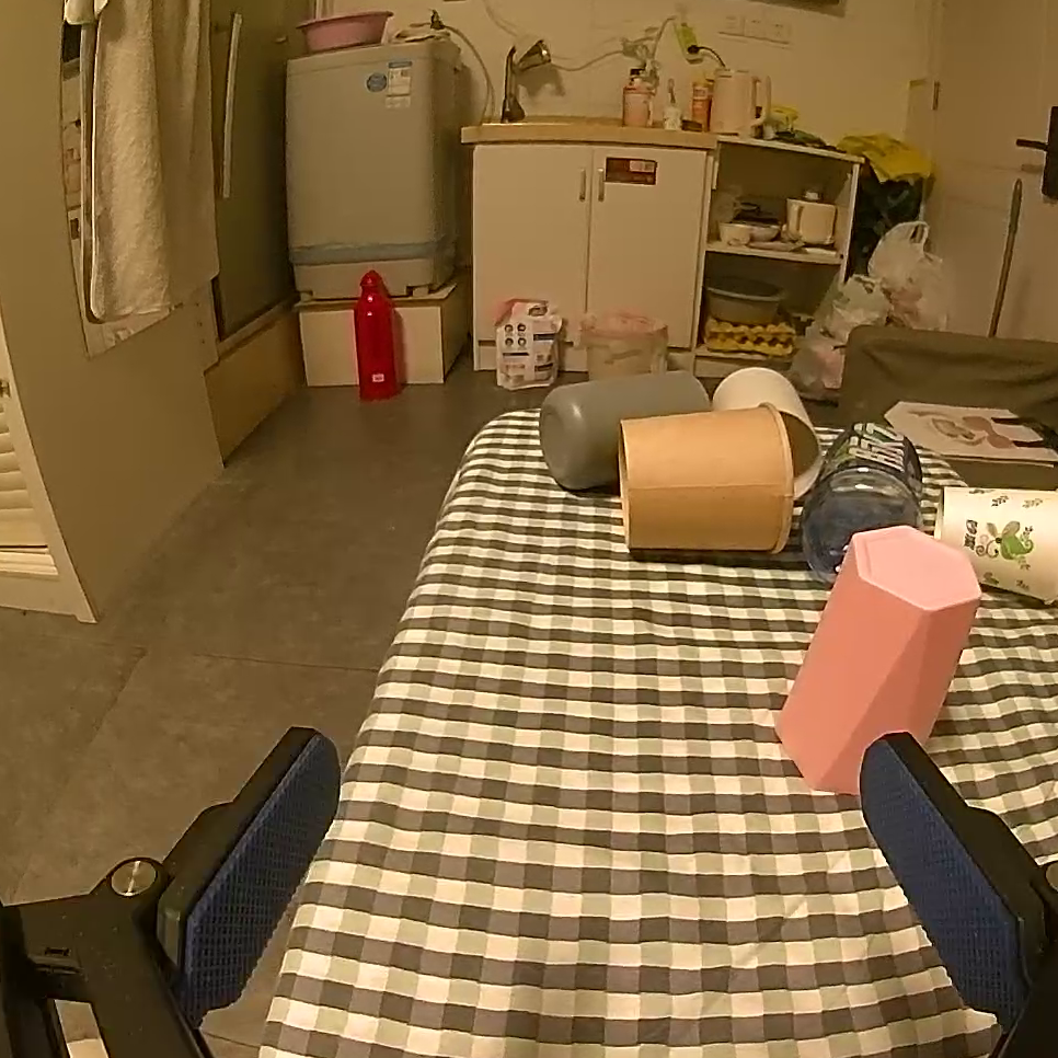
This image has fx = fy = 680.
### In the real world, how wide is the tan cup near (706,480)? Round it. Reply in plain English.
For the tan cup near (706,480), the width is 9 centimeters.

### Give the 3D distance separating the checkered tablecloth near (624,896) and the pink hexagonal cup near (876,655). Round it. Reply in plain English.
The segment joining the checkered tablecloth and the pink hexagonal cup near (876,655) has a length of 12 centimeters.

### The pink hexagonal cup near (876,655) and the tan cup near (706,480): which of them is farther from the lens? Reply in plain English.
Measured from the camera, the farther of the pink hexagonal cup near (876,655) and the tan cup near (706,480) is the tan cup.

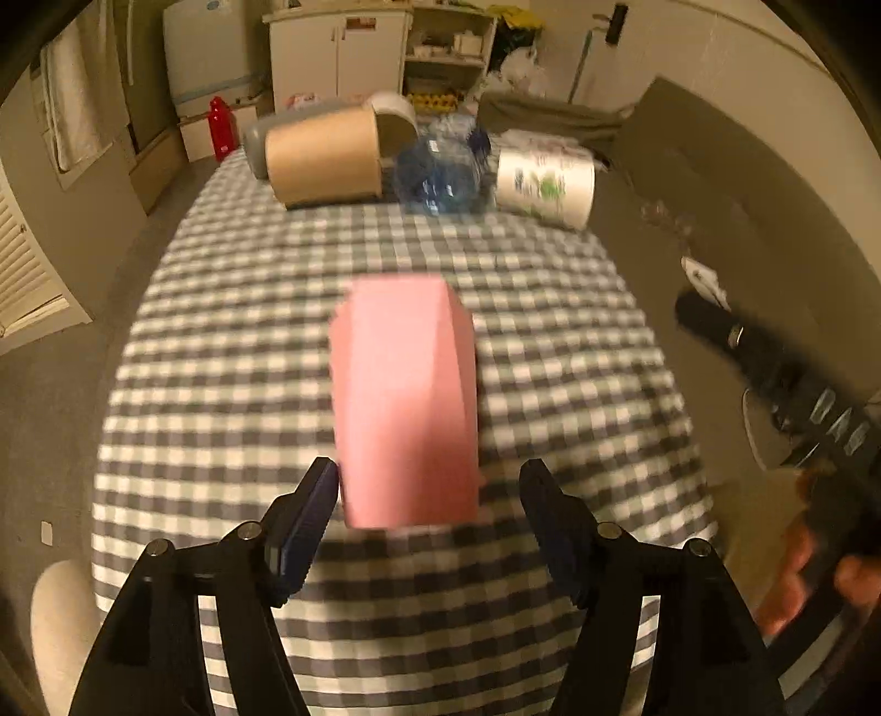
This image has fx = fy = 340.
### In the real world, how wide is the pink faceted cup? Round it. Reply in plain English.
For the pink faceted cup, the width is 6 centimeters.

### Give the 3D distance separating the checked tablecloth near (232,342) and the pink faceted cup near (406,402). Round it. Reply in plain English.
The segment joining the checked tablecloth and the pink faceted cup has a length of 13 centimeters.

### The pink faceted cup and the checked tablecloth: which of them is farther from the lens? Reply in plain English.
Measured from the camera, the farther of the pink faceted cup and the checked tablecloth is the checked tablecloth.

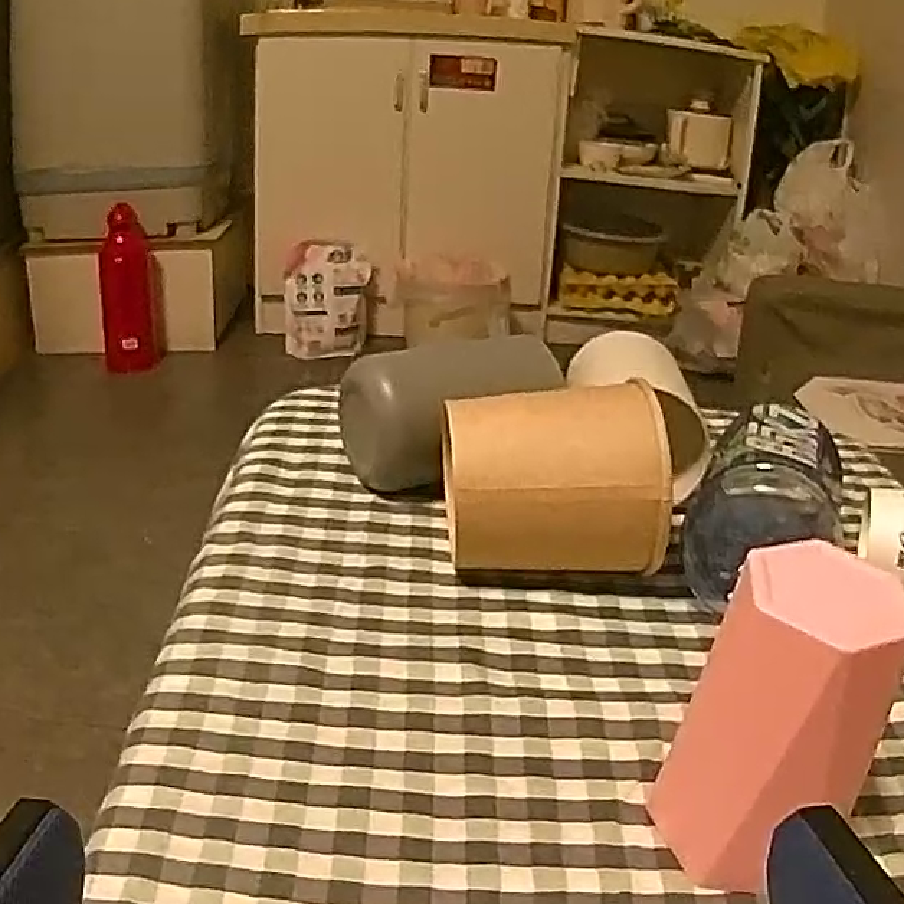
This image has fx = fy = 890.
### In the real world, how wide is the brown paper cup near (553,497)? Round it. Reply in plain English.
For the brown paper cup near (553,497), the width is 9 centimeters.

### Give the 3D distance separating the brown paper cup near (553,497) and the pink hexagonal cup near (779,716). Round it. Reply in plain English.
The segment joining the brown paper cup near (553,497) and the pink hexagonal cup near (779,716) has a length of 15 centimeters.

### The brown paper cup near (553,497) and the pink hexagonal cup near (779,716): which of them is farther from the lens? Reply in plain English.
Measured from the camera, the farther of the brown paper cup near (553,497) and the pink hexagonal cup near (779,716) is the brown paper cup.

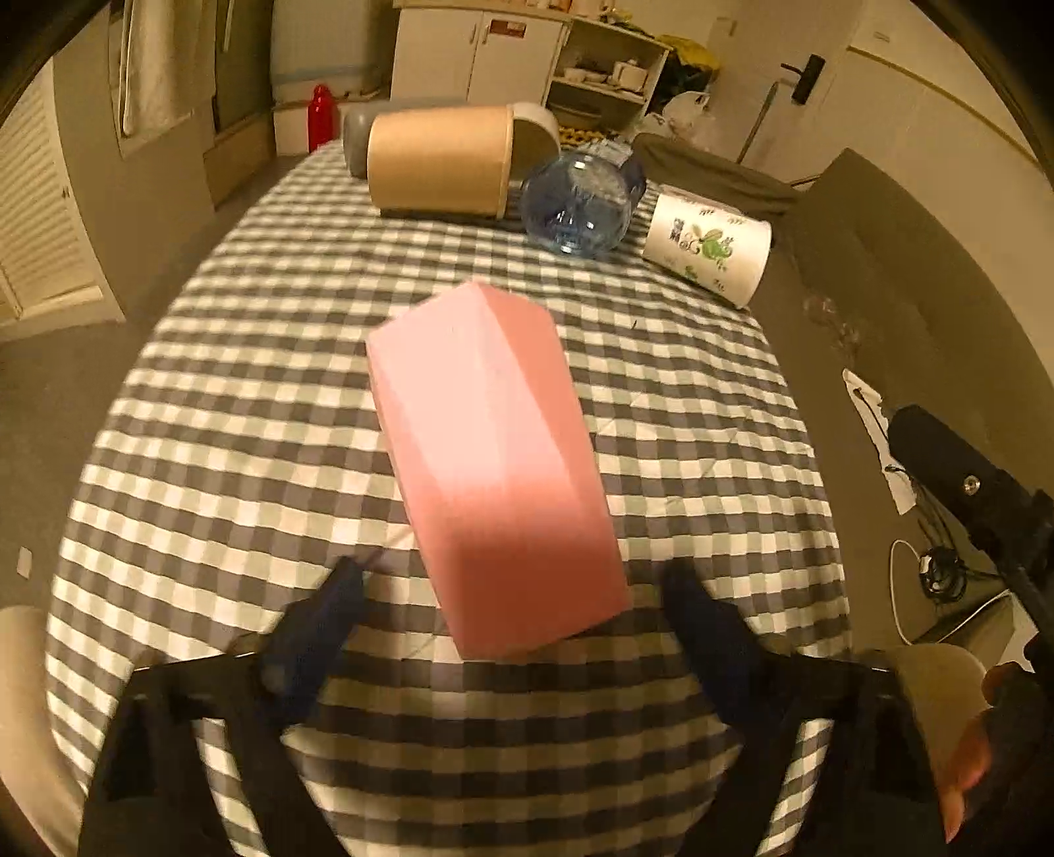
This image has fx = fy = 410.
### In the real world, how wide is the faceted pink cup near (491,462)? Round it. Reply in plain English.
For the faceted pink cup near (491,462), the width is 5 centimeters.

### Give the 3D distance separating the checked tablecloth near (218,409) and the grey cup near (356,139). Round it. Reply in plain English.
The segment joining the checked tablecloth and the grey cup near (356,139) has a length of 24 centimeters.

### The checked tablecloth and the brown paper cup near (439,162): which of them is farther from the lens? Reply in plain English.
Measured from the camera, the farther of the checked tablecloth and the brown paper cup near (439,162) is the brown paper cup.

